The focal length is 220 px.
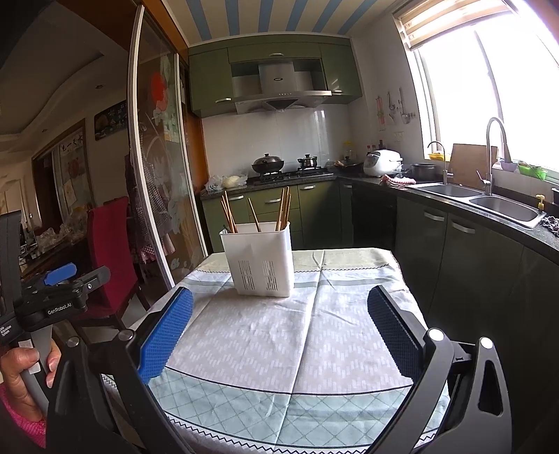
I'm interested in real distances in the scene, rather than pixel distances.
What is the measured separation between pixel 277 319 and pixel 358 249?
35.3 centimetres

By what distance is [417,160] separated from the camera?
4.711ft

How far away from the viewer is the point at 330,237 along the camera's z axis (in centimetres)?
210.7

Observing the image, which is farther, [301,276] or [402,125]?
[402,125]

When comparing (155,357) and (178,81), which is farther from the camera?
(178,81)

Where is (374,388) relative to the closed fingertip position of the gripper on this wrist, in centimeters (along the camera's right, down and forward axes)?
(13.1, 18.1, 8.5)

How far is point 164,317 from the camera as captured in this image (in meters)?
0.084

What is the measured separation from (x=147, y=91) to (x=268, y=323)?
128.2 centimetres

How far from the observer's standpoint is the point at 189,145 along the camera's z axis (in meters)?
1.799

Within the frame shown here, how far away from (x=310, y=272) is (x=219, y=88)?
6.431ft

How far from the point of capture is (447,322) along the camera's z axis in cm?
70.7

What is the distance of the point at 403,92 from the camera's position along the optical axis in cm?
132.0

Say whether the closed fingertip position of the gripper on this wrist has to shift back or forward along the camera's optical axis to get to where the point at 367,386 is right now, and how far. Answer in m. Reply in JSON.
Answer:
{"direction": "forward", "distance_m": 0.092}

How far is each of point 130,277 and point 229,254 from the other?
112.1 cm

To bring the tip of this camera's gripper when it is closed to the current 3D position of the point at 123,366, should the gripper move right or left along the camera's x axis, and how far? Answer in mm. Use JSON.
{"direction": "left", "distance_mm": 55}

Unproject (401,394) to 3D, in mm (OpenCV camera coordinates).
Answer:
(167, 221, 190)

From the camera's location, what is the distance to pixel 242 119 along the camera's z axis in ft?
7.069

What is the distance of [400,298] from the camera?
14.93 inches

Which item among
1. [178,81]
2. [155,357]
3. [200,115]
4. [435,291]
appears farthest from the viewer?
[200,115]

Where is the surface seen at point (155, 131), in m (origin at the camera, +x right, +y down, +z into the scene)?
(-0.716, -0.584, 1.023)

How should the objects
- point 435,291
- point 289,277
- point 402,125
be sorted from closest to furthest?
point 289,277 → point 435,291 → point 402,125

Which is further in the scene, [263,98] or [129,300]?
[263,98]

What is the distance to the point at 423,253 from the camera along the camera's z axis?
0.901m

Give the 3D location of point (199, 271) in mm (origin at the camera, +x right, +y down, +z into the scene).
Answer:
(-242, 127, 630)

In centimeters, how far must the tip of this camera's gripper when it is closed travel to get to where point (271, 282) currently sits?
33.5

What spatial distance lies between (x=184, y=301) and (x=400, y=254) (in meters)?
1.287

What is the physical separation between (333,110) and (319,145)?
0.489 meters
